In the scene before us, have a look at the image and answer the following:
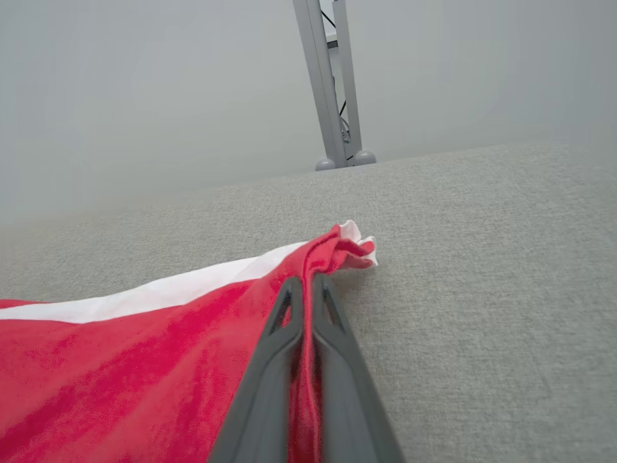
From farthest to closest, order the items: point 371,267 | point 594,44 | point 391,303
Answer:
point 594,44
point 371,267
point 391,303

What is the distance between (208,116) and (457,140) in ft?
1.43

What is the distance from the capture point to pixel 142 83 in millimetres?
546

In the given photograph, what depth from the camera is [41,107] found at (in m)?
0.59

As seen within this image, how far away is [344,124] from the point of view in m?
0.58

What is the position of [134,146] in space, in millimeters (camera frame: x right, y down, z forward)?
(-340, -166, 623)

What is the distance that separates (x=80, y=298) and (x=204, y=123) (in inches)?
16.99

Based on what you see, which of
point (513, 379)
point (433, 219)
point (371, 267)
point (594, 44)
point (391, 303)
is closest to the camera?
point (513, 379)

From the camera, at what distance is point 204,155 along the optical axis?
623 mm

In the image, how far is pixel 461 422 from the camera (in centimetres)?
11.5

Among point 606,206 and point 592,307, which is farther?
point 606,206

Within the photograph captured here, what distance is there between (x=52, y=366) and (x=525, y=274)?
25.7 cm

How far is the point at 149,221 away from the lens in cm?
30.7

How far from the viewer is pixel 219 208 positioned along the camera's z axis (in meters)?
0.29

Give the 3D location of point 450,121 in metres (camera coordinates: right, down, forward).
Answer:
(0.237, -0.182, 0.545)

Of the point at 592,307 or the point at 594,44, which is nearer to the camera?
the point at 592,307

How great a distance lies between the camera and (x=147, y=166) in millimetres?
651

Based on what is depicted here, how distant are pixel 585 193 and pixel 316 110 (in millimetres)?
427

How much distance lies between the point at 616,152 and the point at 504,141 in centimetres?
34.4

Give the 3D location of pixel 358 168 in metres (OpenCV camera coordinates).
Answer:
(0.046, -0.058, 0.299)

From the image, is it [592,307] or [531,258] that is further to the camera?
[531,258]

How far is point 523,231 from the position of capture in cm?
18.6

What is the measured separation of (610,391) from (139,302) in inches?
9.22
